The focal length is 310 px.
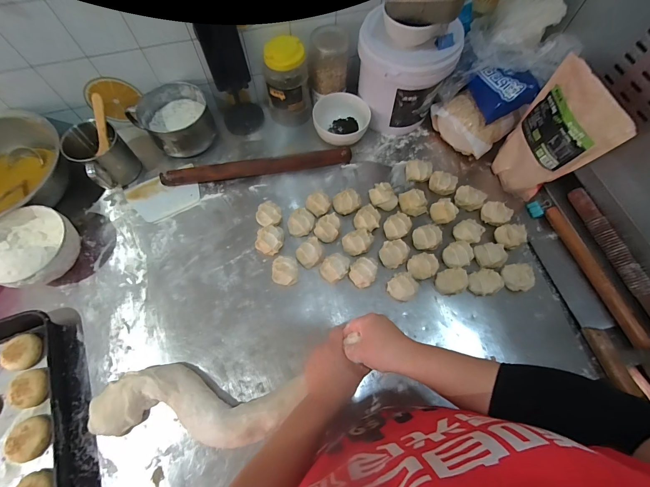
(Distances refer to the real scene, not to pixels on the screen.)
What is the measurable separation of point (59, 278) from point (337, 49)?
734 mm

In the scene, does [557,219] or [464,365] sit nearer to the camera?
[464,365]

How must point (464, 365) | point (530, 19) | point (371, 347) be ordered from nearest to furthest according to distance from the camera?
point (464, 365), point (371, 347), point (530, 19)

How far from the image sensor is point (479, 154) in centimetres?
70.0

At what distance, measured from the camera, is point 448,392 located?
343 mm

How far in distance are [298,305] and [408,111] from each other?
498 millimetres

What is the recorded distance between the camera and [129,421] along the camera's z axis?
478 mm

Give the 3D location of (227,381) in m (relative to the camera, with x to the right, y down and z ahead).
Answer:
(-0.167, 0.237, 0.525)

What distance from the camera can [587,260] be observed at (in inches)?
25.08

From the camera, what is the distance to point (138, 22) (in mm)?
583

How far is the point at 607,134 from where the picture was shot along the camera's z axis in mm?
509

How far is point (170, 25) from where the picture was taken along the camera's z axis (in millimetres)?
602

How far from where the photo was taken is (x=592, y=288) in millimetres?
621

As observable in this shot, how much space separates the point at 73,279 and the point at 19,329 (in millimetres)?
112

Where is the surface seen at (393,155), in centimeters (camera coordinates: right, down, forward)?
(16.8, -21.5, 74.2)

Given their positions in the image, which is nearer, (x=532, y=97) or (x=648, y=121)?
(x=648, y=121)

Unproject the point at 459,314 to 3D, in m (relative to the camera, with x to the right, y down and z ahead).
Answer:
(0.259, 0.137, 0.588)

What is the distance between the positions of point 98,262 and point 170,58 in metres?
0.456

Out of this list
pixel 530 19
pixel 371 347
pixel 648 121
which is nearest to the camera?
pixel 371 347

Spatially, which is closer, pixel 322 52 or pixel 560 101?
pixel 560 101

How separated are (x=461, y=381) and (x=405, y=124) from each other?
586 millimetres

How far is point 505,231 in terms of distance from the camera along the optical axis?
2.107 feet

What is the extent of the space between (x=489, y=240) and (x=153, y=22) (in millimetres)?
810
